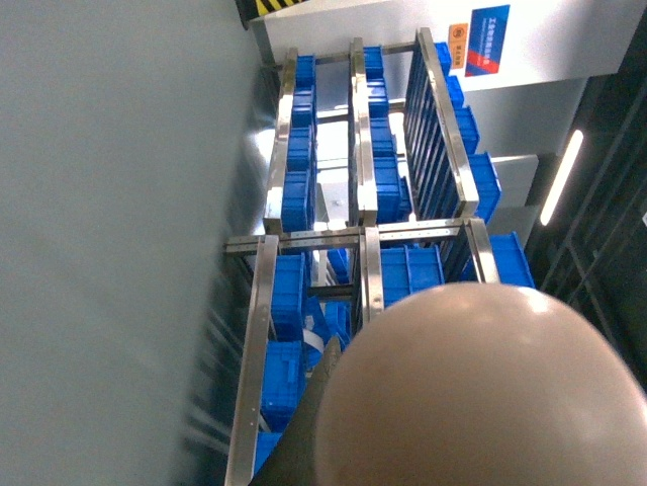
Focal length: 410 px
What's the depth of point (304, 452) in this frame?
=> 0.087 m.
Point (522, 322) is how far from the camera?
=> 0.078 m.
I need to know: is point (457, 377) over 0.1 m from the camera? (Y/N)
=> N.
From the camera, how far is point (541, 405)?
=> 0.069 m.
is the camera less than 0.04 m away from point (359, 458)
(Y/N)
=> N.
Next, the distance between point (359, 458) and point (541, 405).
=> 0.033 m.
